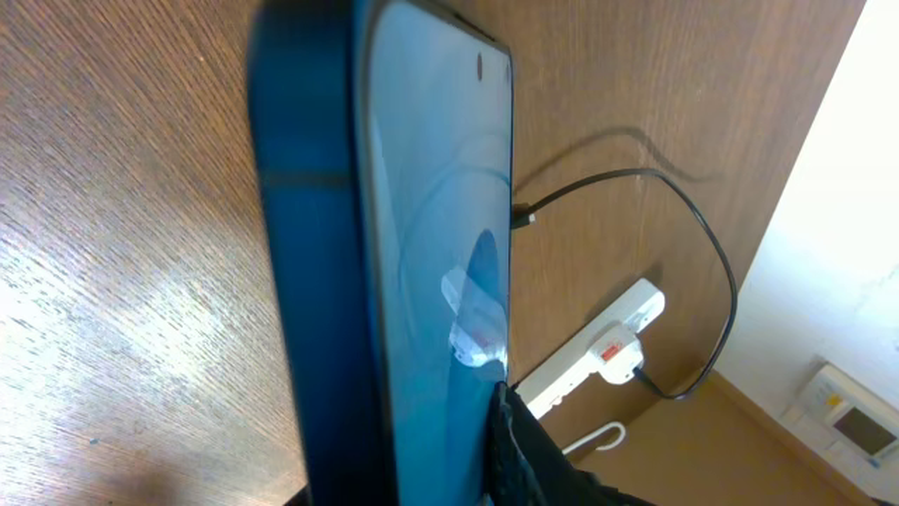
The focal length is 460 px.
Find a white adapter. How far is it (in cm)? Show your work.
Position in the image: (604, 350)
Opposite edges: (579, 332), (622, 382)
Apparent size = √((622 − 579)² + (382 − 332)²) = 66 px
True size ≈ 6.5 cm
Depth = focal length × true size / apparent size = 460 × 6.5 / 66 = 45.3 cm
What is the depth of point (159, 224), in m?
0.199
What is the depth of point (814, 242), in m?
0.548
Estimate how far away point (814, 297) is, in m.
0.590
